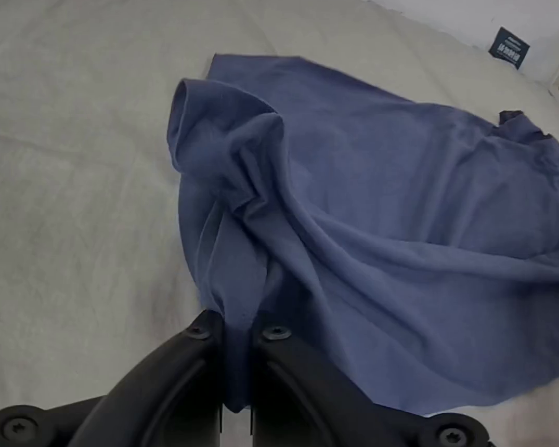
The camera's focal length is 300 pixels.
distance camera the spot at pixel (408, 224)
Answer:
About 224 millimetres
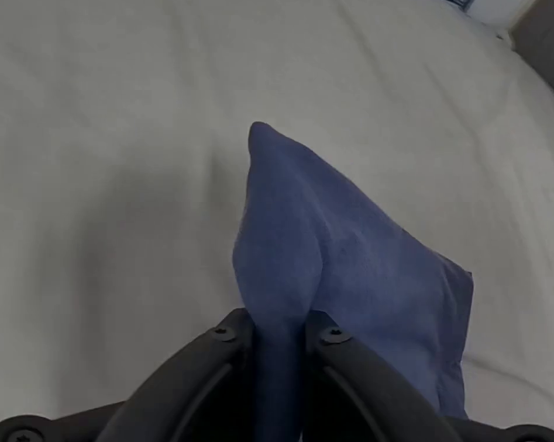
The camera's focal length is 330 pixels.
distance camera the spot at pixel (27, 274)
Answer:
About 164 millimetres
